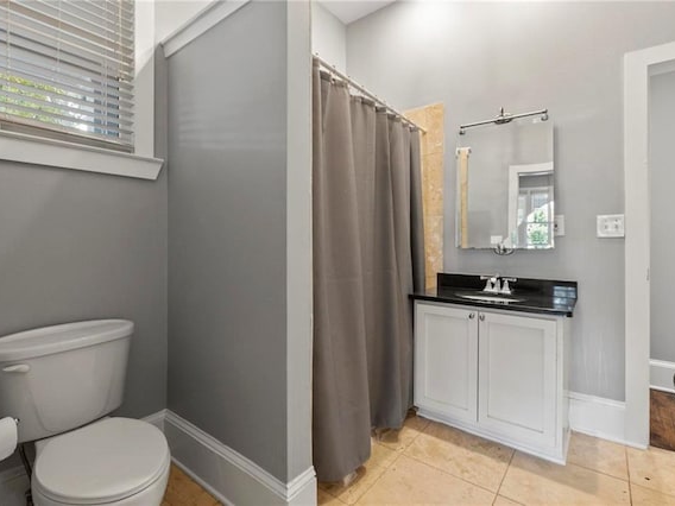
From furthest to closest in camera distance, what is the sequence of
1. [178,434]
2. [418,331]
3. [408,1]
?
[408,1], [418,331], [178,434]

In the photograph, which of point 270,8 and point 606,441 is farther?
point 606,441

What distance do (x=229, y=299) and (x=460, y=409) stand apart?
1377 millimetres

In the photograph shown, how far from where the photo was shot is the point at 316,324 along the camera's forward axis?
64.4 inches

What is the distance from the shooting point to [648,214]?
6.55 ft

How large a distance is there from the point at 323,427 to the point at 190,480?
69 cm

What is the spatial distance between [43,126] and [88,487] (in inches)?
55.5

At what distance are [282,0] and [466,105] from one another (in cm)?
150

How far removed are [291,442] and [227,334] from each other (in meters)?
0.51

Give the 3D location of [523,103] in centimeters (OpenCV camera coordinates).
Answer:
(110, -88, 236)

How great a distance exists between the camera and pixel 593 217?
2160mm

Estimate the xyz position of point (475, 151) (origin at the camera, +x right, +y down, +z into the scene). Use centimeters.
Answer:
(87, -64, 250)

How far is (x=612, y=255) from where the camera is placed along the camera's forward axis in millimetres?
2103

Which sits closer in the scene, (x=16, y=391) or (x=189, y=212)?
(x=16, y=391)

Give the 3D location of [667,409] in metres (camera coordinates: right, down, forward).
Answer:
(2.03, 0.96, 2.47)

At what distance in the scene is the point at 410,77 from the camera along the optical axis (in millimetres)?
2789

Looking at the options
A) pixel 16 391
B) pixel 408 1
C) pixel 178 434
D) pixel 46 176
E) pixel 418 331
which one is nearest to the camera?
pixel 16 391

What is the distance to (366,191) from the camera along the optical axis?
203cm

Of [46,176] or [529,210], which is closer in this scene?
[46,176]

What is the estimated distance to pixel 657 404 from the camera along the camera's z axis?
8.32 ft

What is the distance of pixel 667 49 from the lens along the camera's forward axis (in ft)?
6.41

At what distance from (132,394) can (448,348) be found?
164 centimetres

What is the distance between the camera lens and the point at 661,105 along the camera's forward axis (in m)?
2.80
